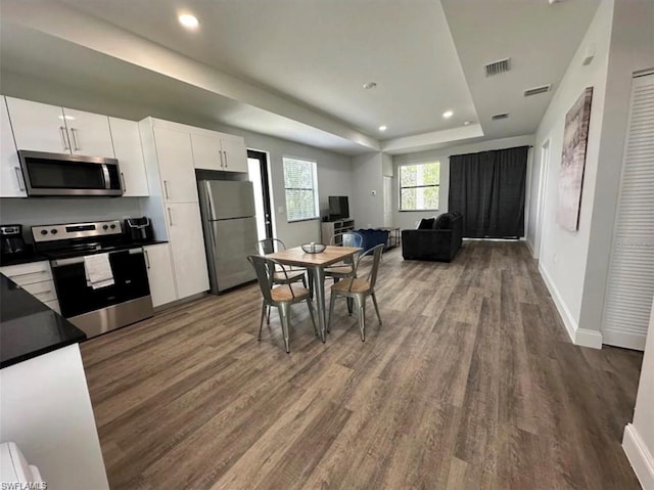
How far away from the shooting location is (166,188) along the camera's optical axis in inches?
130

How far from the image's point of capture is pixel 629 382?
1801 mm

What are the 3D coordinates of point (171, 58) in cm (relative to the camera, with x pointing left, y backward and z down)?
(155, -270, -185)

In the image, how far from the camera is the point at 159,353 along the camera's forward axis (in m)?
2.42

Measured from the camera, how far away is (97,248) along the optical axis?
9.42 feet

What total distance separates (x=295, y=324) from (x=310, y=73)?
297 cm

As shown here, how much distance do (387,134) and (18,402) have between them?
7080 millimetres

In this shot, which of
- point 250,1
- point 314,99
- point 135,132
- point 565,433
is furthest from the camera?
point 314,99

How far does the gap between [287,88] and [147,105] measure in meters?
1.80

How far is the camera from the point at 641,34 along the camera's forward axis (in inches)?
71.1

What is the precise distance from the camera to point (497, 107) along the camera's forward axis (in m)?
4.43

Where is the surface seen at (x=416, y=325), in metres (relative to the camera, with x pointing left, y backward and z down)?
(-0.89, -2.72, 0.81)

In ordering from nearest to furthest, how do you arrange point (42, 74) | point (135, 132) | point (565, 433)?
point (565, 433) < point (42, 74) < point (135, 132)

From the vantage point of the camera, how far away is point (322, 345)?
8.01 feet

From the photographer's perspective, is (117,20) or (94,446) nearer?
(94,446)

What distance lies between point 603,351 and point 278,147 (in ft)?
17.5

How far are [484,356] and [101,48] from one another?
157 inches

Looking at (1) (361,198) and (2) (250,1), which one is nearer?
(2) (250,1)

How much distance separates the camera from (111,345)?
2.60 meters

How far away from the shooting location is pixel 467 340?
2.41 m

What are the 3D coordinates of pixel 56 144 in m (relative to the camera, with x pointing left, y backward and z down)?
(2.58, -2.59, -0.96)

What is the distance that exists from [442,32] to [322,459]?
357 centimetres
